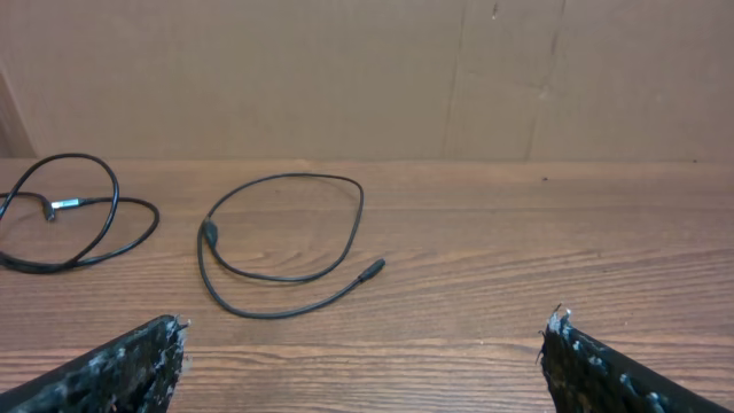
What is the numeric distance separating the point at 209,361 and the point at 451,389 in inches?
7.15

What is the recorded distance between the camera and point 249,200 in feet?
1.63

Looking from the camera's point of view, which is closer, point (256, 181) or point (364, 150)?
point (256, 181)

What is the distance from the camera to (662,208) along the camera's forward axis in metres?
0.50

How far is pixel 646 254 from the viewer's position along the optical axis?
1.355 feet

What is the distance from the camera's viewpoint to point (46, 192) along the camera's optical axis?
50.2 cm

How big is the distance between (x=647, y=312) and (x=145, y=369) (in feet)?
1.32

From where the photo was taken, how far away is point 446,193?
52.6cm

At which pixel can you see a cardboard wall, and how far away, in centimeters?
(367, 69), 55.8 centimeters

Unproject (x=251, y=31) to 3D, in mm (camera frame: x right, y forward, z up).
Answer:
(-166, 526, 250)

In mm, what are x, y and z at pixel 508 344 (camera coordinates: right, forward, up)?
(114, 302, -112)

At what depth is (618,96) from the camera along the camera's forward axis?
595mm

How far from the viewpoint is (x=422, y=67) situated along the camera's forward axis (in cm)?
56.2

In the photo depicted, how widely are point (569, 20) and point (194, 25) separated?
1.769 ft

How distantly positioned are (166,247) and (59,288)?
97 mm

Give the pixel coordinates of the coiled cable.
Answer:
(69, 204)

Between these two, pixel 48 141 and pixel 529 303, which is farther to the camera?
pixel 48 141

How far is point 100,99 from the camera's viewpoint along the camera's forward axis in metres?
0.56

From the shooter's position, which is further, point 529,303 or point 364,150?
point 364,150
